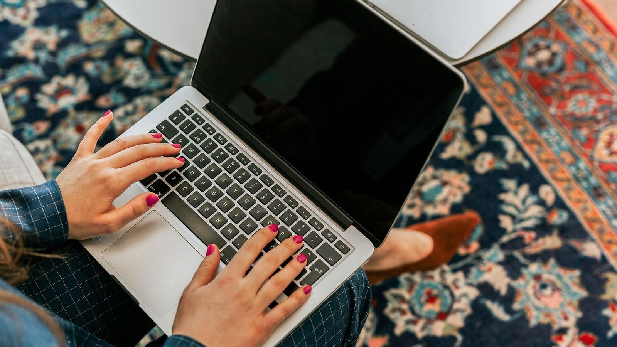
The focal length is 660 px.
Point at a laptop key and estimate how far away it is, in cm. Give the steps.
Location: (193, 220)
Endpoints: (165, 196), (222, 246)
Size in pixels = sqrt((222 - 165)^2 + (246 - 196)^2) = 76 px
Physical size ≈ 8.9 cm
Distance = focal length * physical size / size in pixels = 660 * 8.9 / 76 = 77.3 cm
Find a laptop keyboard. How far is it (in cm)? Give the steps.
Location: (237, 196)
Endpoints: (150, 131), (331, 266)
Size in pixels = sqrt((331 - 150)^2 + (266 - 131)^2) = 226 px
Physical size ≈ 27.0 cm
Distance = focal length * physical size / size in pixels = 660 * 27.0 / 226 = 78.8 cm
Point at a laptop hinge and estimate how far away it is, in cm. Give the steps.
Location: (282, 167)
Endpoints: (208, 102), (364, 233)
Size in pixels = sqrt((364 - 208)^2 + (233 - 102)^2) = 204 px
Physical size ≈ 24.8 cm
Distance = focal length * physical size / size in pixels = 660 * 24.8 / 204 = 80.2 cm
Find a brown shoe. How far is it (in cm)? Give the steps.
Location: (442, 244)
Endpoints: (371, 283), (479, 215)
Size in pixels = sqrt((479 - 371)^2 + (283 - 215)^2) = 128 px
Physical size ≈ 22.0 cm
Distance = focal length * physical size / size in pixels = 660 * 22.0 / 128 = 113.4 cm
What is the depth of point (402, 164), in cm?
71.7
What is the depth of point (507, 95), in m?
1.256
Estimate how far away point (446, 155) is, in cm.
121.5
